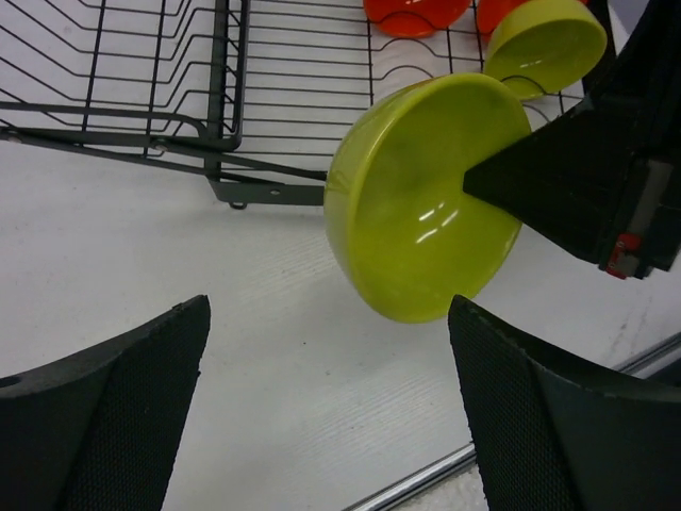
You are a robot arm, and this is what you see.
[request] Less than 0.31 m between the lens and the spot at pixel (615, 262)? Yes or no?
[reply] Yes.
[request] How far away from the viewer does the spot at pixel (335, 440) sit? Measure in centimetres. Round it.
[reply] 38 cm, roughly.
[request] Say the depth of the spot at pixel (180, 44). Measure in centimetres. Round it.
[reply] Its depth is about 44 cm.
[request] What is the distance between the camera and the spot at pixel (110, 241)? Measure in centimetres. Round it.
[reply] Depth: 39 cm.
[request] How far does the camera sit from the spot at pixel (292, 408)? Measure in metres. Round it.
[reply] Its depth is about 0.38 m.
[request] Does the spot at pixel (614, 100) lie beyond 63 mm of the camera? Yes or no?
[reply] Yes.
